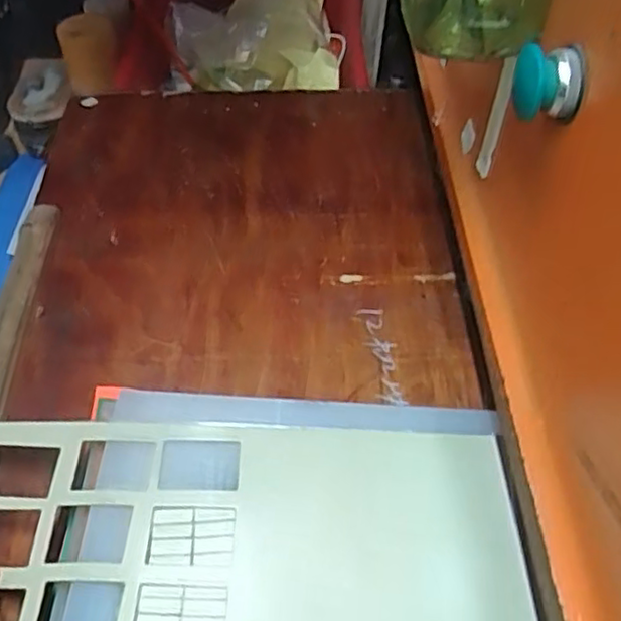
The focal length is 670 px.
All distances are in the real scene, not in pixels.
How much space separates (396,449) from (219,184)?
35.6 cm

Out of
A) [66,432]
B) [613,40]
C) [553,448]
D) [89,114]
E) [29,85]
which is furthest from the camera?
[29,85]

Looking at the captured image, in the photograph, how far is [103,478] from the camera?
467 millimetres

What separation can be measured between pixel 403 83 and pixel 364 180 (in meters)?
0.188

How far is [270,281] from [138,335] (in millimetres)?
130

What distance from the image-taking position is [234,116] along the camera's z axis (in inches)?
30.67

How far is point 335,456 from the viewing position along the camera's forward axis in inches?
19.16

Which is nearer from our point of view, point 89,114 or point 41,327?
point 41,327

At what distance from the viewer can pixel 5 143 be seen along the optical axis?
102.3cm

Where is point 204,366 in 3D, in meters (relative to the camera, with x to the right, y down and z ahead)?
(-0.091, 0.048, 0.577)

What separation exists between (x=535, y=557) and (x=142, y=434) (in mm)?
271

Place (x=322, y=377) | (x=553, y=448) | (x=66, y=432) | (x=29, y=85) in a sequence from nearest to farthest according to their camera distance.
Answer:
(x=553, y=448), (x=66, y=432), (x=322, y=377), (x=29, y=85)

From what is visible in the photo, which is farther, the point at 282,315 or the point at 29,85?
the point at 29,85

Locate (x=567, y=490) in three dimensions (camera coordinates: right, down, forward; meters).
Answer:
(0.132, 0.092, 0.359)

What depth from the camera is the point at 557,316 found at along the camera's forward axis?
376mm

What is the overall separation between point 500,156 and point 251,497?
0.294 m

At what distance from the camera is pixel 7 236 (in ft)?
3.068

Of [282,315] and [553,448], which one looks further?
[282,315]

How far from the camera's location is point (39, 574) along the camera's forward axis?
1.431ft

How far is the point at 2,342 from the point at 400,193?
411 millimetres

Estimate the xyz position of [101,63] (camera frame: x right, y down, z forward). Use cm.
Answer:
(-30.4, -35.8, 94.2)

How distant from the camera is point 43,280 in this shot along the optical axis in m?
0.623

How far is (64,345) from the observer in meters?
0.580
